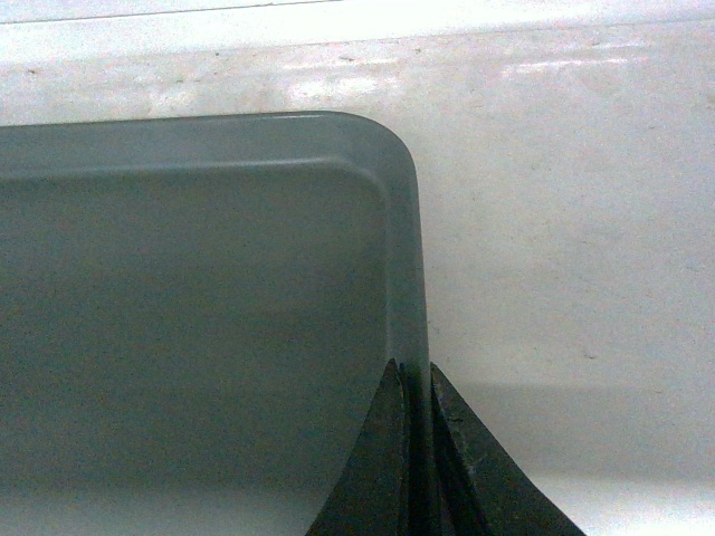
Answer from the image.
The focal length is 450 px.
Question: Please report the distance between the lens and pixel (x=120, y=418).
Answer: 4.3 inches

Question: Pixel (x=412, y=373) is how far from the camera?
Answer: 3.6 inches

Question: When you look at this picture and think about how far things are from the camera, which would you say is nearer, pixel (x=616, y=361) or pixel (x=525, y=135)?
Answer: pixel (x=616, y=361)

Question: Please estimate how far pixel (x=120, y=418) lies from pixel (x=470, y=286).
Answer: 3.9 inches

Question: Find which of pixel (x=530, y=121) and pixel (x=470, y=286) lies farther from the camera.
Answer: pixel (x=530, y=121)

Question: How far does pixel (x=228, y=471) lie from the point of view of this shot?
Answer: 3.9 inches

